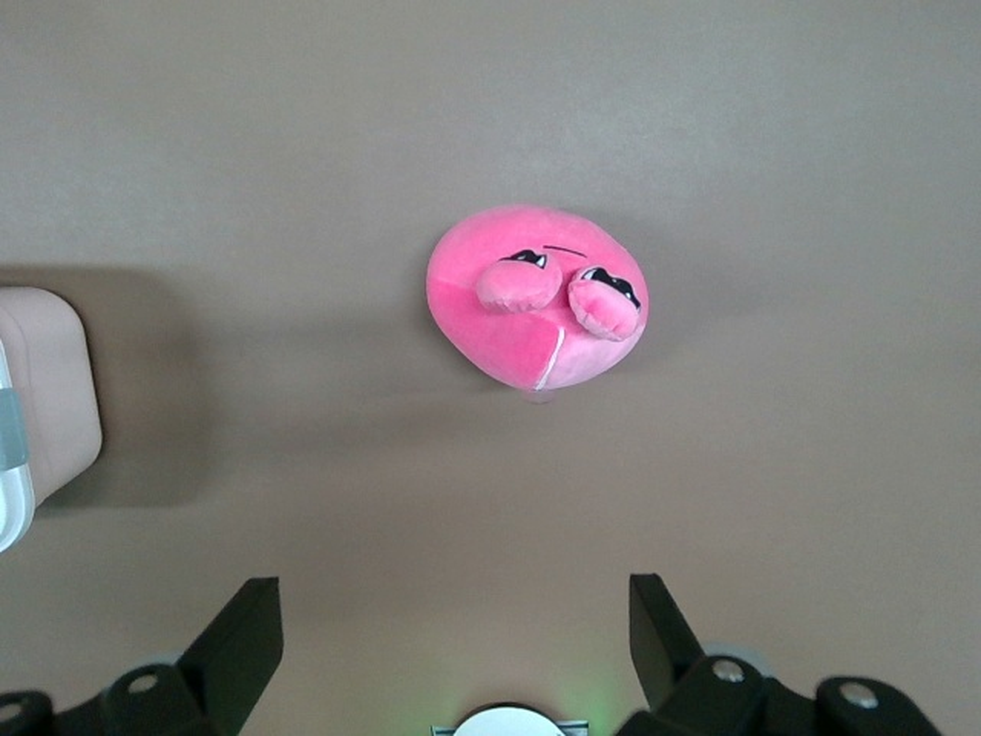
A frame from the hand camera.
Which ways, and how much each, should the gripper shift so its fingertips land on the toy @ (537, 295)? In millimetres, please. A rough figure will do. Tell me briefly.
Head 41 millimetres right, 82 millimetres up and 231 millimetres forward.
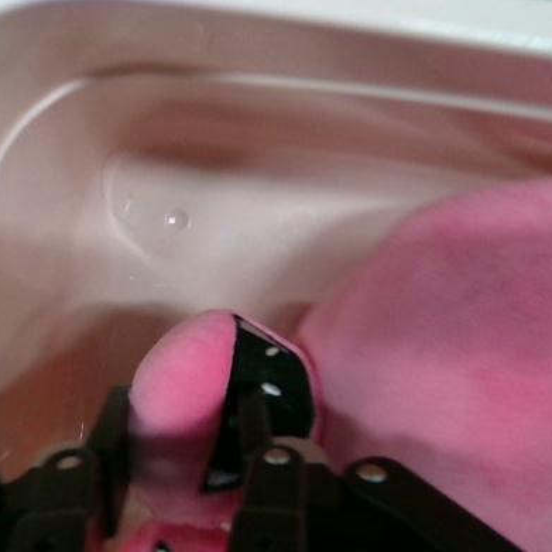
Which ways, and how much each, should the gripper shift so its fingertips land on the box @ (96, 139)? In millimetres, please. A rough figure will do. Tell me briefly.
Head 36 millimetres left, 83 millimetres up and 49 millimetres forward.
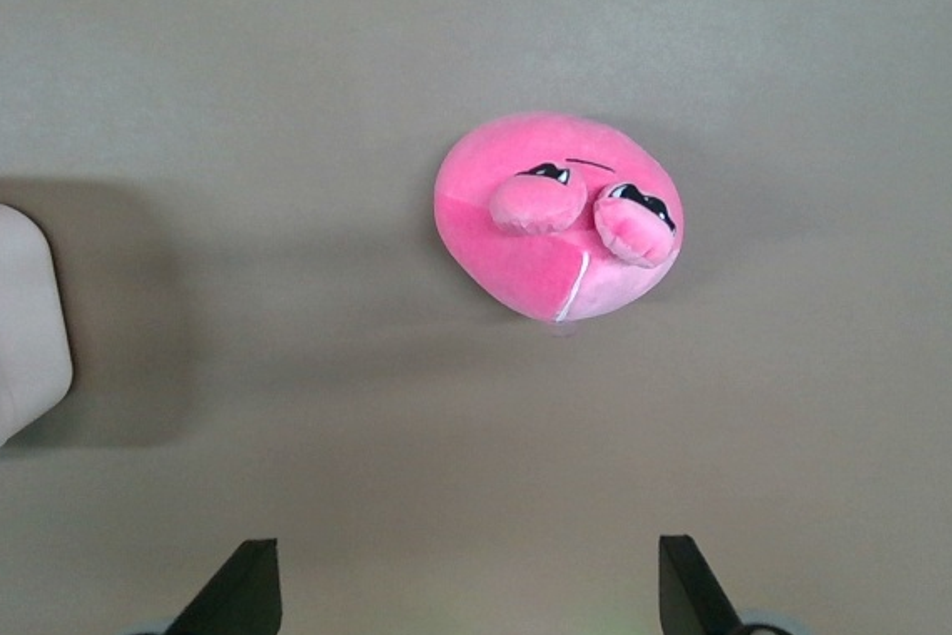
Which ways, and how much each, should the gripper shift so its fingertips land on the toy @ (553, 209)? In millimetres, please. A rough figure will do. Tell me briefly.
Head 36 millimetres right, 94 millimetres up and 212 millimetres forward.
